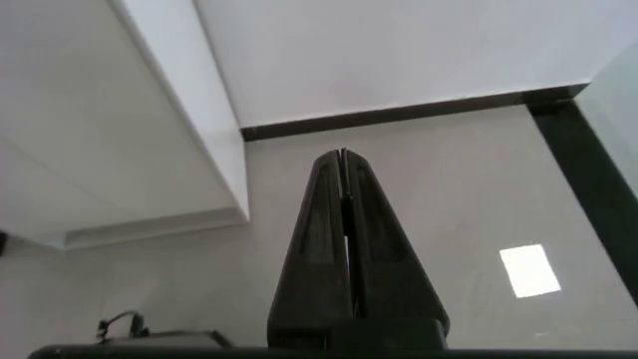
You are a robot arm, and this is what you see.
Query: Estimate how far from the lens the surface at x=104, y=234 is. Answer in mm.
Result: 869 mm
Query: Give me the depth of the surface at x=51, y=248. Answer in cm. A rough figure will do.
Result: 88 cm
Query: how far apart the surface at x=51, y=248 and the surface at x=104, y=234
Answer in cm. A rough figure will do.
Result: 16 cm
